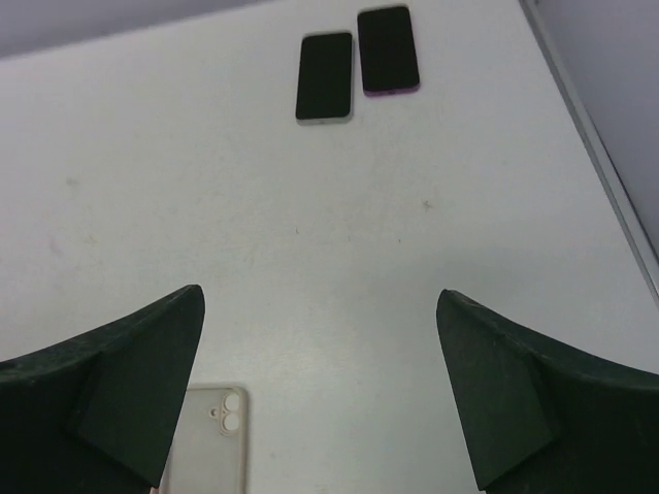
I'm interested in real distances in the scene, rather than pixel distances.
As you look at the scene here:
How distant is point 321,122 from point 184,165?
0.579 ft

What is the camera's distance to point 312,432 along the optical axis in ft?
1.208

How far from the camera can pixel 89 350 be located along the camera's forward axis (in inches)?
3.35

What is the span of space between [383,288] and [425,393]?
0.106 metres

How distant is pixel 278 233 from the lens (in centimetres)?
44.6

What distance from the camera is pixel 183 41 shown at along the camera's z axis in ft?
1.899

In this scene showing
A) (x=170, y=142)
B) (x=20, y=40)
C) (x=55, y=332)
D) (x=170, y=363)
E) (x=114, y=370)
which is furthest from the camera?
(x=20, y=40)

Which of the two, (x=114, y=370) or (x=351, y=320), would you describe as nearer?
(x=114, y=370)

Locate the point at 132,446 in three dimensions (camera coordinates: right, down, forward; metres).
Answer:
(-0.047, 0.047, 0.095)

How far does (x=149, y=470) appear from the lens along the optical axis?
4.10 inches

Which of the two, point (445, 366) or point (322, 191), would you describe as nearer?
point (445, 366)

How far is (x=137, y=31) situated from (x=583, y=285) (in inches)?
26.55

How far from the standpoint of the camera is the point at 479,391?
0.110 meters

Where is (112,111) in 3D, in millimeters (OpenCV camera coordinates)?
(-295, -184, 546)

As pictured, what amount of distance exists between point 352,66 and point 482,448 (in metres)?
0.502

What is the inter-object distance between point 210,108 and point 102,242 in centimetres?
21.4

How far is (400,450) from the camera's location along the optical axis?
0.354m

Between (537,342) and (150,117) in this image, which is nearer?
(537,342)

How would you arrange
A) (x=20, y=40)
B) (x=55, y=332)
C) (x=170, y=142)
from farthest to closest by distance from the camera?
(x=20, y=40)
(x=170, y=142)
(x=55, y=332)

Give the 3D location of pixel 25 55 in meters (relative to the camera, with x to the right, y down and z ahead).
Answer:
(-0.464, -0.293, 0.610)

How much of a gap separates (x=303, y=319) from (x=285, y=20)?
1.394 ft

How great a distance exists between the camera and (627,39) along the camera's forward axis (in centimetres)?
40.9

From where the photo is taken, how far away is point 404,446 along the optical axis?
35.5cm
